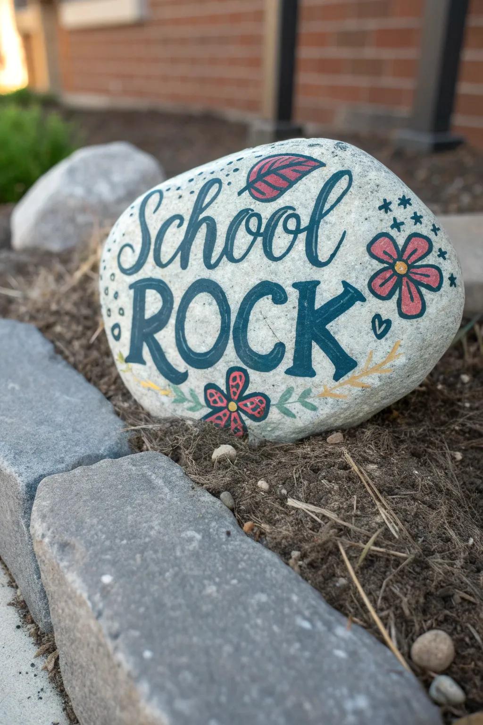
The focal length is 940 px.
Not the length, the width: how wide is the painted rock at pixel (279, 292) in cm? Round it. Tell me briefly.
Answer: Roughly 30 centimeters.
